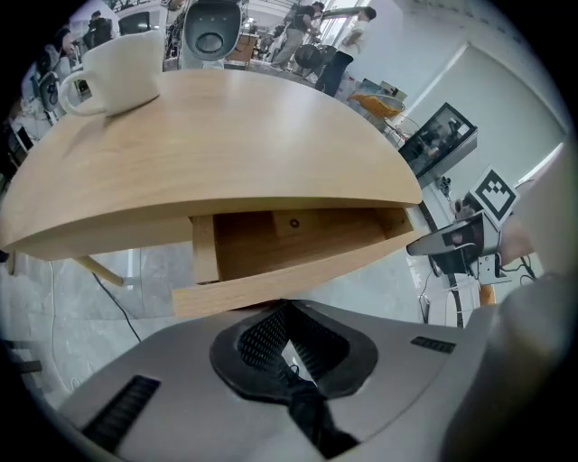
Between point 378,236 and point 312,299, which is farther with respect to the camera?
point 312,299

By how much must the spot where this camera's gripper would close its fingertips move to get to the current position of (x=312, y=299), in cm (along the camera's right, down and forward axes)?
(8.5, 24.3, 42.6)

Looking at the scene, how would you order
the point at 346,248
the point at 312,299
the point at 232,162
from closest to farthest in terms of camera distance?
the point at 232,162, the point at 346,248, the point at 312,299

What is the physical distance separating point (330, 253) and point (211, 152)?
19.2 centimetres

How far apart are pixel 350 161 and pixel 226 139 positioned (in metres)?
0.132

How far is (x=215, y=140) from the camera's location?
8.9 cm

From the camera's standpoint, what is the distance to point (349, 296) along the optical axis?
0.599 meters

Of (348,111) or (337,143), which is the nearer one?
(337,143)

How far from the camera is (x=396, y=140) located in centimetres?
166.4

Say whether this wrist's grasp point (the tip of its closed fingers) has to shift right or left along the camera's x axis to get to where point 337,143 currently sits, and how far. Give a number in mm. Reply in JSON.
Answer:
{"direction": "right", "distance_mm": 52}

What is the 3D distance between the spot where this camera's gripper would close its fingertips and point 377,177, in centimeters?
16.3

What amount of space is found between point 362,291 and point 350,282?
96 millimetres

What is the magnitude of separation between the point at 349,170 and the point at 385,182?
7.0 cm

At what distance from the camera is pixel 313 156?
0.390 feet

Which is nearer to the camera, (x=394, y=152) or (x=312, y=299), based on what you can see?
(x=394, y=152)

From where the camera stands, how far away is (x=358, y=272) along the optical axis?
0.679 metres

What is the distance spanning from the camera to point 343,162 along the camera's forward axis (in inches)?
5.26

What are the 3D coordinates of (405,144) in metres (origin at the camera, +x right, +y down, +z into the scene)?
(1.237, -0.901, 1.060)

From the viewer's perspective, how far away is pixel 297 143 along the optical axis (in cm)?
12.1

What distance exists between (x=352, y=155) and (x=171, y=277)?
0.628m

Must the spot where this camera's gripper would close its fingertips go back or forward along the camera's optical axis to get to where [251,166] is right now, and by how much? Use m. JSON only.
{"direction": "back", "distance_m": 0.021}

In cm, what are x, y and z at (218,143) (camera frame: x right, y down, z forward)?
(-5.6, -6.7, 8.9)

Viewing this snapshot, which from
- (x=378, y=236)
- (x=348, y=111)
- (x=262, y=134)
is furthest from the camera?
(x=348, y=111)

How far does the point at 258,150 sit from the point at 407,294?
1.232 meters

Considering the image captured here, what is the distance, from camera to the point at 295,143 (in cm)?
11.9

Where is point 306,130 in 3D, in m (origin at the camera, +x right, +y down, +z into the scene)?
(0.020, -0.117, 0.141)

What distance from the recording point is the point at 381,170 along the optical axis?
0.171 metres
